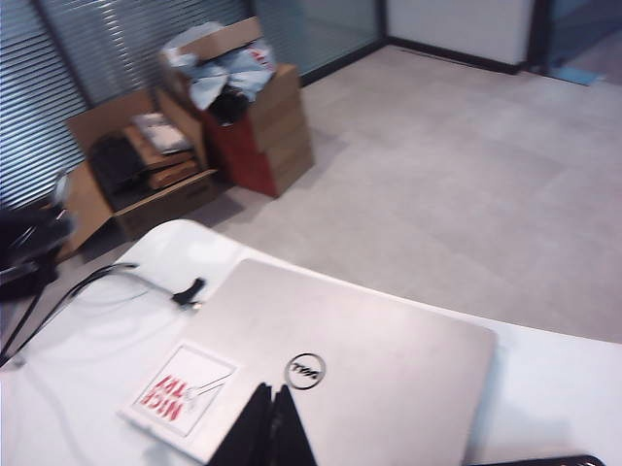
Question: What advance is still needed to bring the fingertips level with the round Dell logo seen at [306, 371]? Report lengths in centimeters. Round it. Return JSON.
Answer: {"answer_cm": 24}

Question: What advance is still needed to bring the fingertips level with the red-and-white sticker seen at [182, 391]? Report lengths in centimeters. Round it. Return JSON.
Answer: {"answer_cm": 24}

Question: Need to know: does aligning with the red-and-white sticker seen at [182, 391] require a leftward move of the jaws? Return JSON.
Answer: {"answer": true}

